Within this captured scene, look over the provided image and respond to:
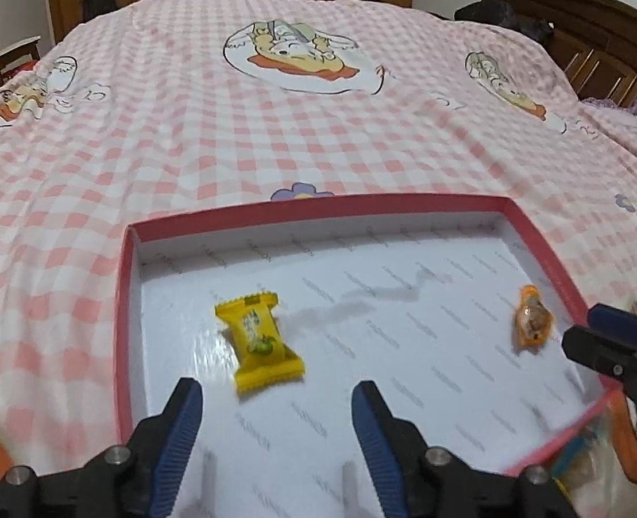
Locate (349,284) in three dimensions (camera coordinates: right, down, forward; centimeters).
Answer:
(1.8, 1.5, 20.7)

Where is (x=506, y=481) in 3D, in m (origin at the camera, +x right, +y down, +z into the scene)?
(0.051, 0.054, 0.067)

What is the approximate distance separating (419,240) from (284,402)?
0.149 meters

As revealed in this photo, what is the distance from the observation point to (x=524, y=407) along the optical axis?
17.3 cm

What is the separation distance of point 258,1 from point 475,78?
0.544 meters

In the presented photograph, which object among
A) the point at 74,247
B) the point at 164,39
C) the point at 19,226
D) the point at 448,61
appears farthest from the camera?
the point at 448,61

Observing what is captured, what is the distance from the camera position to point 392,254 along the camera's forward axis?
0.230m

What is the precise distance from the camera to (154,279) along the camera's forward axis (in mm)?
184

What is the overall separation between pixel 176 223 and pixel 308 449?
0.135 metres

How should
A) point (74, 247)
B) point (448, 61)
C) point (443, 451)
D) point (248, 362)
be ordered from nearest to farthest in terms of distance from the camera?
point (443, 451)
point (248, 362)
point (74, 247)
point (448, 61)

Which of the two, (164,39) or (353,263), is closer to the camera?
(353,263)

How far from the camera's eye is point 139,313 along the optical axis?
0.166 m

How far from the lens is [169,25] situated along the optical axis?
55.8 cm

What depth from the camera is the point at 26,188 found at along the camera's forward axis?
0.806 ft

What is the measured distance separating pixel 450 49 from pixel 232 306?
89.2 cm

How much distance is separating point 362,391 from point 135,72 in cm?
54.3

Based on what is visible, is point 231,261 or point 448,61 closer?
point 231,261

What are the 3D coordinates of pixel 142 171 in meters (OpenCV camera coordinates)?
(-0.145, -0.078, 0.263)

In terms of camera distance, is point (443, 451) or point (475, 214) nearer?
point (443, 451)

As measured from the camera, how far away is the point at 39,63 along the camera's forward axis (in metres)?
0.601

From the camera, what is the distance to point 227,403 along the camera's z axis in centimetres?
14.8

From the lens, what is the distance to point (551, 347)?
0.204 m

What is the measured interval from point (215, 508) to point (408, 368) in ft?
0.390
